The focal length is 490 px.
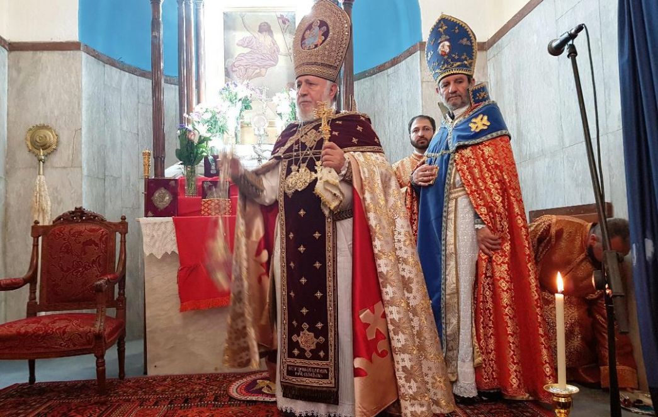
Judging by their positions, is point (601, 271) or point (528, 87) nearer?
point (601, 271)

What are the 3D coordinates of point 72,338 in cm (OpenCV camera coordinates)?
(-180, 91, 341)

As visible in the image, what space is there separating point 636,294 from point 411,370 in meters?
1.46

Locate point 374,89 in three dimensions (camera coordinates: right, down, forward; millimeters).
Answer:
(608, -1599, 6539)

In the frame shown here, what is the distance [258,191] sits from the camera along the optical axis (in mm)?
2988

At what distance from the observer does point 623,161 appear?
3.44 meters

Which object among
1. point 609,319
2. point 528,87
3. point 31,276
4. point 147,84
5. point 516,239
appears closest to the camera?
point 609,319

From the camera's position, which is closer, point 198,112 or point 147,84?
point 198,112

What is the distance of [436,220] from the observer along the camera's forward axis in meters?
3.42

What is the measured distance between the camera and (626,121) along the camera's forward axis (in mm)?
2959

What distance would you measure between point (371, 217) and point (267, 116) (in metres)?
3.33

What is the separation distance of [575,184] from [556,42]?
192cm

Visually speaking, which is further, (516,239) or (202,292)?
(202,292)

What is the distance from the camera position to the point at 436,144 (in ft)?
11.9

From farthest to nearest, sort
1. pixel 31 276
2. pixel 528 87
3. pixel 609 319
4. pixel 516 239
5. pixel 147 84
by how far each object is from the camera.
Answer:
1. pixel 147 84
2. pixel 528 87
3. pixel 31 276
4. pixel 516 239
5. pixel 609 319

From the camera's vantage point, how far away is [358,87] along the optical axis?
673 cm

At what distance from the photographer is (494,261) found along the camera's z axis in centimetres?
317

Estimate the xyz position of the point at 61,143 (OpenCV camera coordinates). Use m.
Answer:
(-2.91, -0.70, 5.30)

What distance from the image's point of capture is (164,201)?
432 centimetres

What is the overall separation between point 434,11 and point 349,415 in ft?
15.4

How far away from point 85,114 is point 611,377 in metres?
5.47

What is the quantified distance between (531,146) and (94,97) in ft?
15.8

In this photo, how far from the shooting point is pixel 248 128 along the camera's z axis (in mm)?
5469
